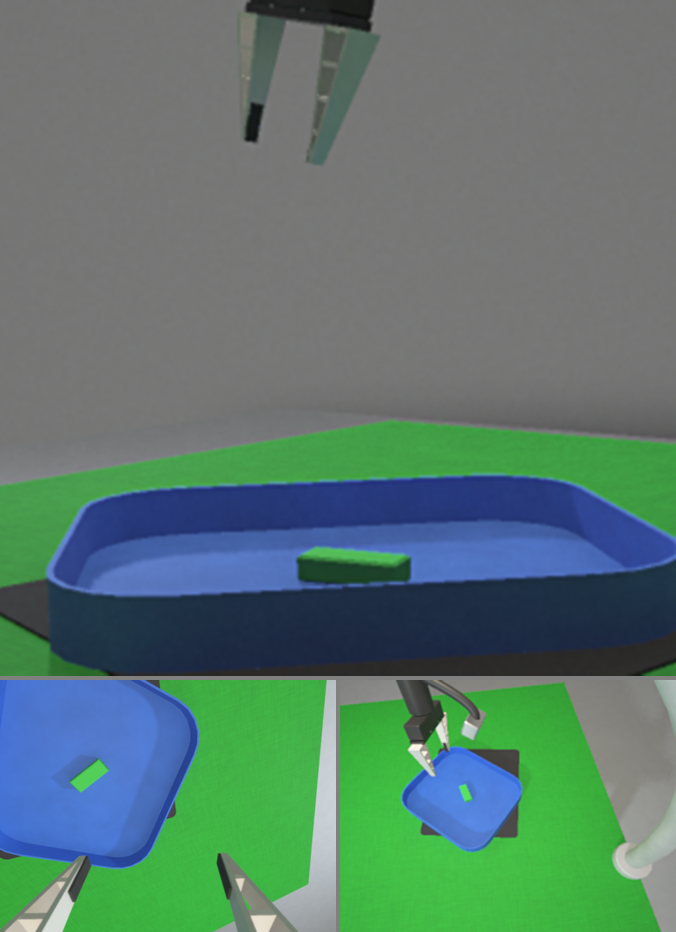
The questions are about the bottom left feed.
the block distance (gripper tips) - 0.219 meters.
